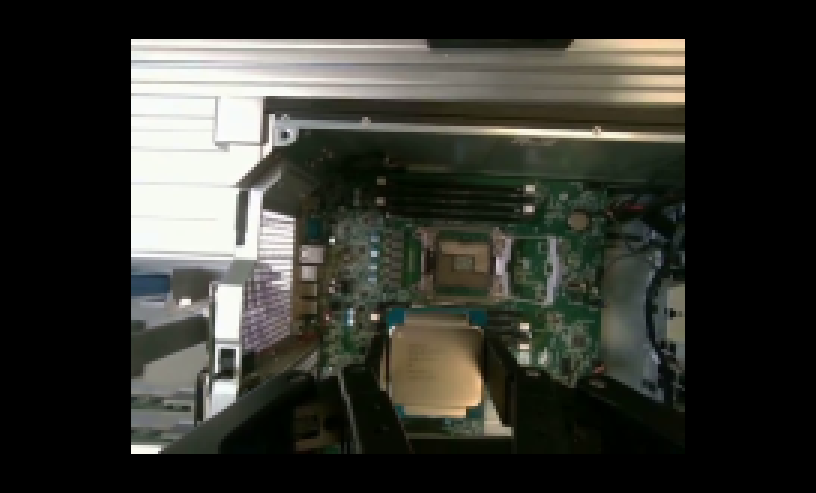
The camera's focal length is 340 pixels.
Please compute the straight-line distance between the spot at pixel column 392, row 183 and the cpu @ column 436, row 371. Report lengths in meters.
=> ~0.245 metres
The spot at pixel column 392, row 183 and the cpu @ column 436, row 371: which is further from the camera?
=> the spot at pixel column 392, row 183
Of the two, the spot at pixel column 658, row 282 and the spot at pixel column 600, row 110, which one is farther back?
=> the spot at pixel column 658, row 282
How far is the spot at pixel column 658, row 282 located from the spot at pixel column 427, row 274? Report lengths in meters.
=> ~0.208 metres
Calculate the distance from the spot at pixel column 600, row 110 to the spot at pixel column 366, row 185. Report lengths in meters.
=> ~0.223 metres
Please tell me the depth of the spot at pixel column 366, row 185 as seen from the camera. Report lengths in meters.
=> ~0.357 metres
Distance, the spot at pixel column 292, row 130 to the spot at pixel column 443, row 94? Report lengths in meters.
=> ~0.218 metres
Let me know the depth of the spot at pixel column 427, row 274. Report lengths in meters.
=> ~0.353 metres
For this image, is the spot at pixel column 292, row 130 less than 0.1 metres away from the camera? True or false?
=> false
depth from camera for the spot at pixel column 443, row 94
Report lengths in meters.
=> ~0.373 metres
